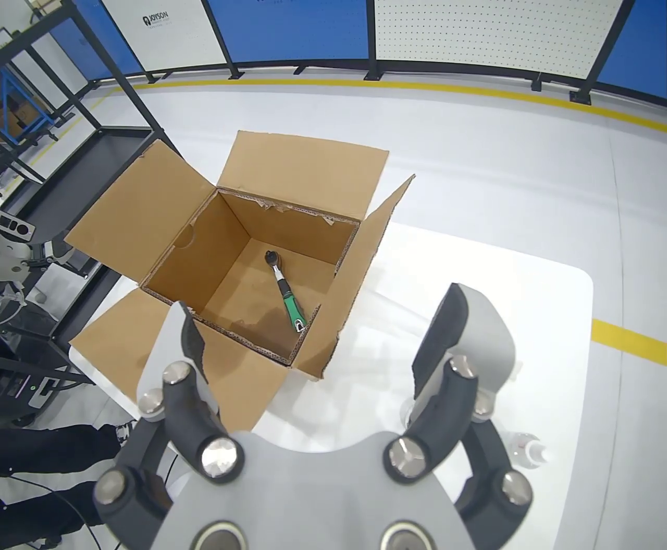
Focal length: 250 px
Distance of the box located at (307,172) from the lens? Approximately 41.8 cm.
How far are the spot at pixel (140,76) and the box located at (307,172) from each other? 333.8 cm or so.
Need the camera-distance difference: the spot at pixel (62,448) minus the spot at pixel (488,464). Around 71.7 cm deeper.
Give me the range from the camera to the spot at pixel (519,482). Estimated at 6.1 cm.
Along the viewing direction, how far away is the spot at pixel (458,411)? About 6.6 cm from the camera.
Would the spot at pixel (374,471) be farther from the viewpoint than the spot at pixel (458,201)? no
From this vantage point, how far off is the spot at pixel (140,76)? The depth is 240.9 cm.
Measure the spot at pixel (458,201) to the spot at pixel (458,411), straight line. About 144.8 cm.
